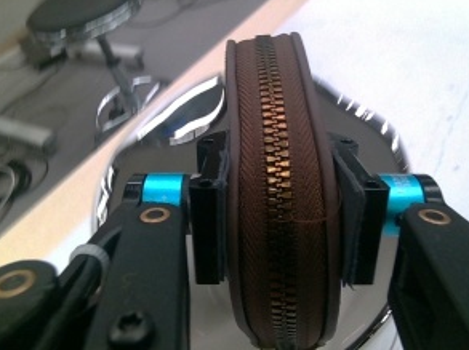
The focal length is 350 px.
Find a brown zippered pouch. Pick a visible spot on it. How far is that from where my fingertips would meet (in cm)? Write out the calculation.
Where the fingertips would meet: at (273, 181), depth ~ 11.4 cm
Brown zippered pouch: at (284, 203), depth ~ 8.5 cm
Forward = object depth - fingertip depth = 8.5 - 11.4 = -2.9 cm
Right of the fingertips ~ 0.0 cm
Down from the fingertips ~ 0.4 cm
Straight-line distance = sqrt(forward**2 + right**2 + down**2) = sqrt((-2.9)**2 + 0.0**2 + 0.4**2) = 2.9 cm
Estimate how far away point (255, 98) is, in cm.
9.9
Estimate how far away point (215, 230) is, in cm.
8.3
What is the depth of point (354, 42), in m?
0.36
